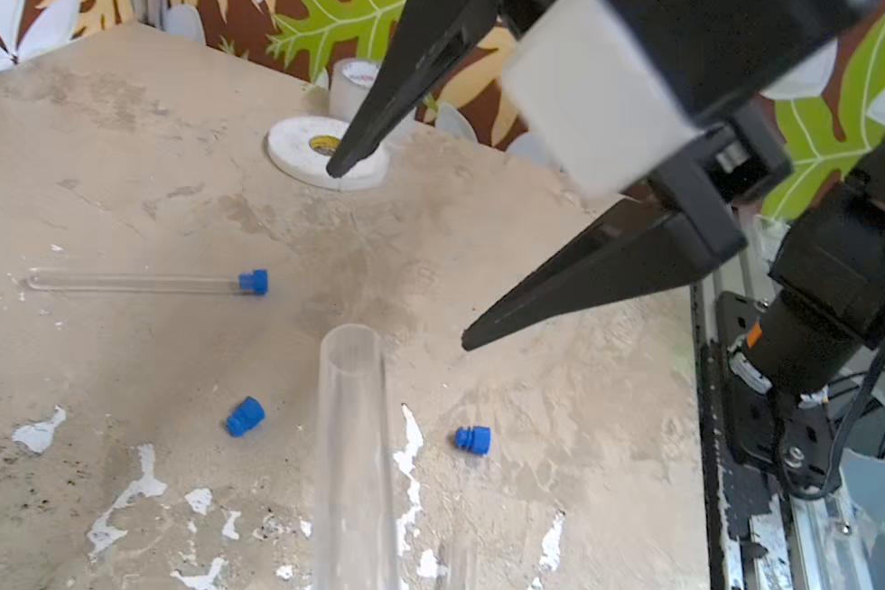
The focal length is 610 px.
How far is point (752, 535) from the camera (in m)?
0.380
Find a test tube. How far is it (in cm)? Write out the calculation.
Position in the image: (41, 277)
Edge pixels: (23, 280), (267, 282)
Size in pixels = sqrt((267 - 23)^2 + (282 - 280)^2) = 244 px
Real size: about 16.5 cm
Distance from the camera = focal length * real size / size in pixels = 610 * 16.5 / 244 = 41.2 cm
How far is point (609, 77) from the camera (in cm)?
9.9
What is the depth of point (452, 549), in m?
0.334
